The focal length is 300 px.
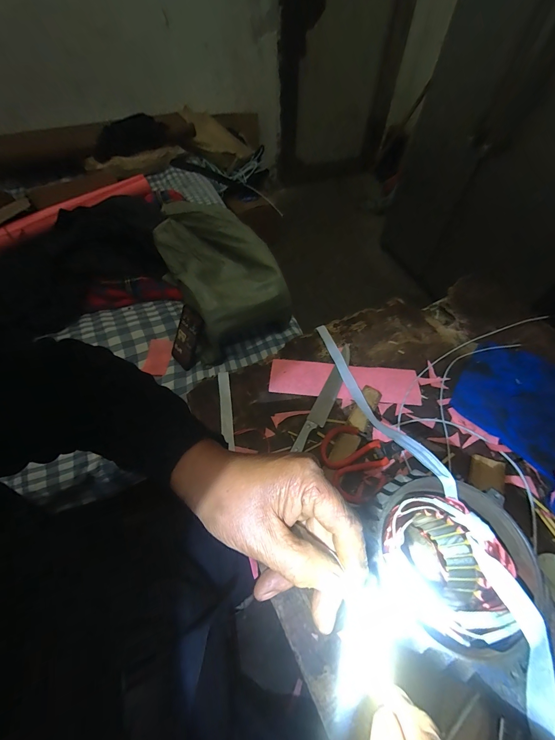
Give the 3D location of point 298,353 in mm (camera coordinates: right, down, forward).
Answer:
(40, -32, 579)

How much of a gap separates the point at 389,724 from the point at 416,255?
1756 millimetres

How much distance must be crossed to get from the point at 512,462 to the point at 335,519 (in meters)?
0.426

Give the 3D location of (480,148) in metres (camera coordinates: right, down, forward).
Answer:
(0.755, -0.825, 1.111)

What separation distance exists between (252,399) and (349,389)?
175 mm

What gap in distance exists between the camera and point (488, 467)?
1.504 feet

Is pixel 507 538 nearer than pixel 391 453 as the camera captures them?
Yes

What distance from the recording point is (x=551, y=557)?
0.386m

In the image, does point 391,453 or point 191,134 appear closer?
point 391,453

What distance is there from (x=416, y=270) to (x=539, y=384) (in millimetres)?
1281

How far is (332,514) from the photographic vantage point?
0.641 feet

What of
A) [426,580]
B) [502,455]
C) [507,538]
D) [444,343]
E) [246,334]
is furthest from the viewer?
[246,334]

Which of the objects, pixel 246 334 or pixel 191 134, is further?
pixel 191 134

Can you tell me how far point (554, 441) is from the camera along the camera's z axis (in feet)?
1.510

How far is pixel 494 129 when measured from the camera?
1.058 metres

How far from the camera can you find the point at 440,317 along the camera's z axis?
2.167 feet

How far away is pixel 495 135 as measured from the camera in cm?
107.1

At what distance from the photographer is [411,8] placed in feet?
5.627

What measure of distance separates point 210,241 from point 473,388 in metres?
0.738

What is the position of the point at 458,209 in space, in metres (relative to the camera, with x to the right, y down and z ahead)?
(0.810, -0.716, 1.332)

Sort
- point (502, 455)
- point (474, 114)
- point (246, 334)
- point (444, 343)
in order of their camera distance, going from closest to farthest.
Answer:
point (502, 455) < point (444, 343) < point (246, 334) < point (474, 114)

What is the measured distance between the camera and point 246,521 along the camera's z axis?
7.65 inches

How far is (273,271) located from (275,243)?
1.136m
